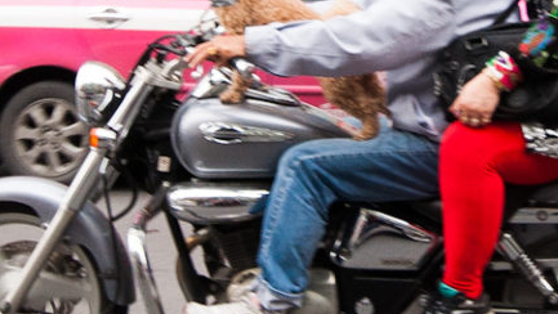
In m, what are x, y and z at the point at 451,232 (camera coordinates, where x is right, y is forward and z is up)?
(0.47, 3.47, -0.21)

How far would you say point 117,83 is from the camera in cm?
361

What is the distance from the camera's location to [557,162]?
11.5 ft

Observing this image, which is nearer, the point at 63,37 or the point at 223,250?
the point at 223,250

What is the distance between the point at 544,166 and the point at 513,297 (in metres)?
0.45

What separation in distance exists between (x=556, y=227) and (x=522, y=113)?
1.35 ft

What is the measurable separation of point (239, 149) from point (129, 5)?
373cm

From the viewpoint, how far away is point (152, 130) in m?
3.61

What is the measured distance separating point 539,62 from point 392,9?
16.3 inches

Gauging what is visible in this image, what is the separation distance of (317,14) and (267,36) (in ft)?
2.05

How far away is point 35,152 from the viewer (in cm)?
714

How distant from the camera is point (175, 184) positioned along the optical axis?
11.8 ft

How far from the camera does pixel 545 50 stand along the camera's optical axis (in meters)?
3.30

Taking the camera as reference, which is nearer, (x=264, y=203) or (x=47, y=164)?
(x=264, y=203)

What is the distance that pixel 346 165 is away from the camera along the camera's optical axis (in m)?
3.48

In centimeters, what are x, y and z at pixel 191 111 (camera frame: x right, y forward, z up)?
(-25, 352, 13)

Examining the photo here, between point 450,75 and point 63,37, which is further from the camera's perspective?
point 63,37

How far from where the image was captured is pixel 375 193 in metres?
3.55

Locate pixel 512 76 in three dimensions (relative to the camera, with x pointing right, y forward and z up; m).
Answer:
(0.62, 3.36, 0.22)

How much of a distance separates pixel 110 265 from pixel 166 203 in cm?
27

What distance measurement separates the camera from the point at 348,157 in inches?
137
